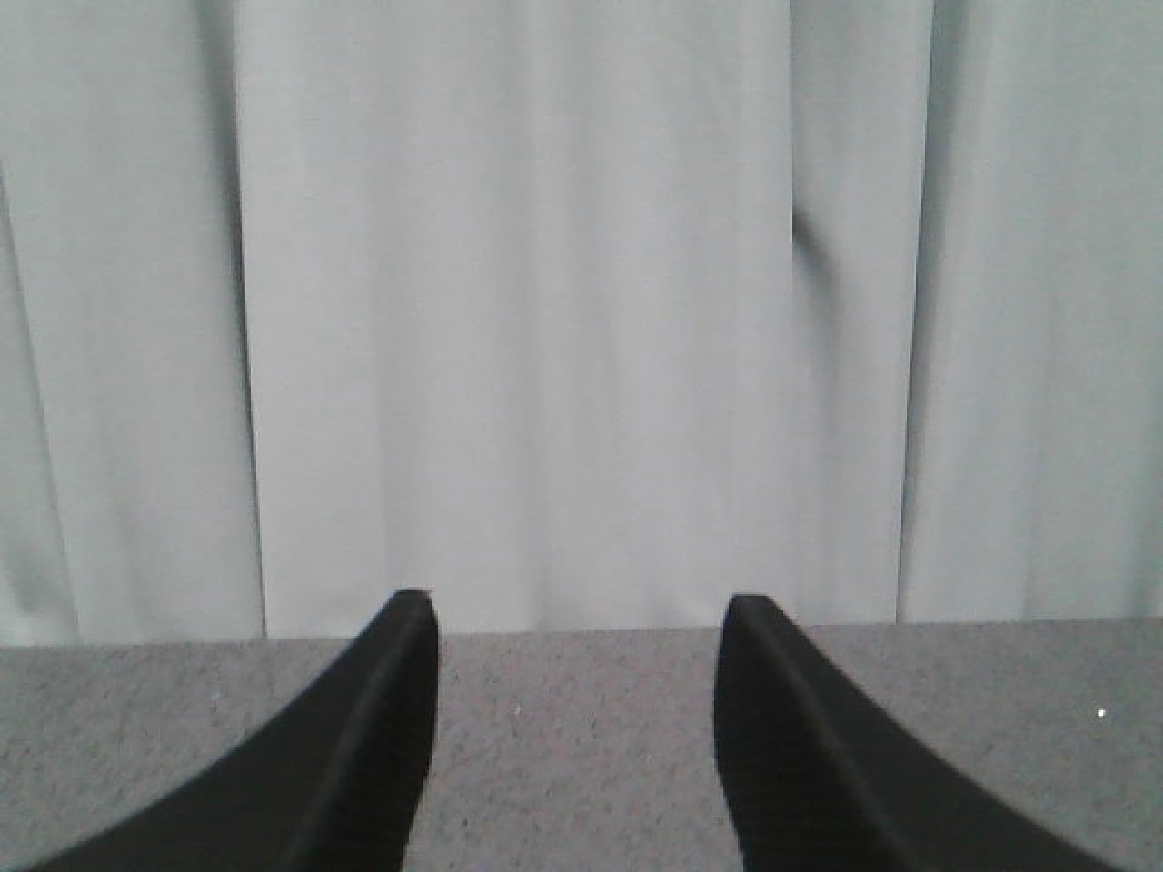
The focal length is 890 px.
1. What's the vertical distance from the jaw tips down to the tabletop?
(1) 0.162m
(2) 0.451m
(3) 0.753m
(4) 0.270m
4
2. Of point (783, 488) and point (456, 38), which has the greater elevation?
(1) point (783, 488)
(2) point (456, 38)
2
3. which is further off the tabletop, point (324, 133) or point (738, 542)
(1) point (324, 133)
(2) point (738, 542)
1
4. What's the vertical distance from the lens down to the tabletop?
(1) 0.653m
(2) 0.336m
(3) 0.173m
2
